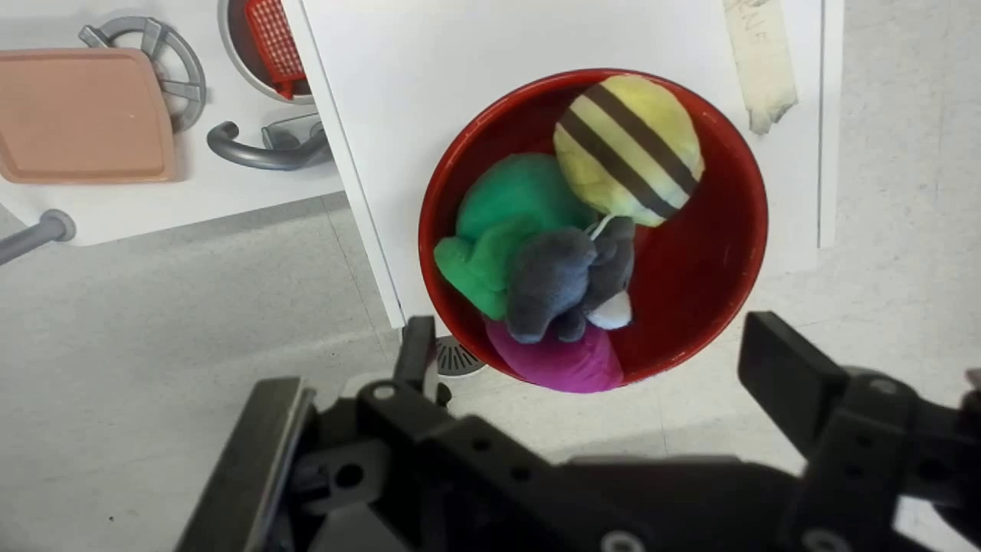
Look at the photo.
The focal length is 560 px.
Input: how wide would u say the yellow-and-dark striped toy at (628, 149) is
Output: 4.9 cm
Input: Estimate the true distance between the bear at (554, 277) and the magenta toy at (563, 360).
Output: 4.9 cm
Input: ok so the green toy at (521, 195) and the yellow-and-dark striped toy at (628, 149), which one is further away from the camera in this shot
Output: the green toy
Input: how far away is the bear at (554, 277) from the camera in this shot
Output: 21.7 cm
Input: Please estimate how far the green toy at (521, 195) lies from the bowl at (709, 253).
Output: 10.5 cm
